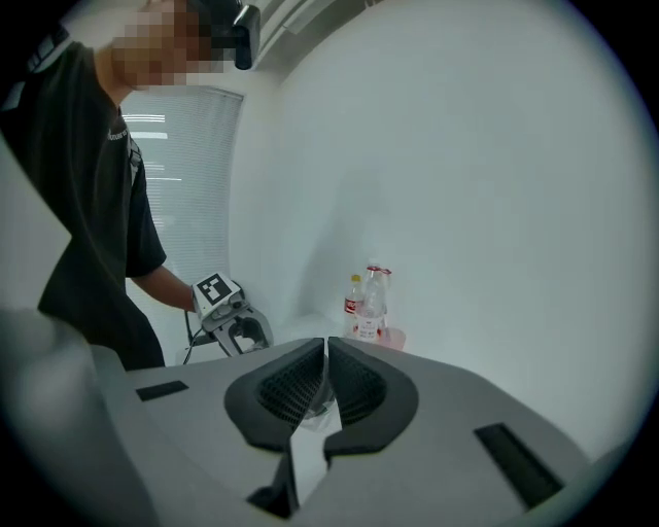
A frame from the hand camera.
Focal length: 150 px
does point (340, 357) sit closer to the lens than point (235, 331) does Yep
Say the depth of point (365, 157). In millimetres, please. That's 439 mm.
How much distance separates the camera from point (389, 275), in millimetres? Approximately 421 mm.
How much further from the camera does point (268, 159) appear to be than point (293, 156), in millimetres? My estimate is 119 mm.
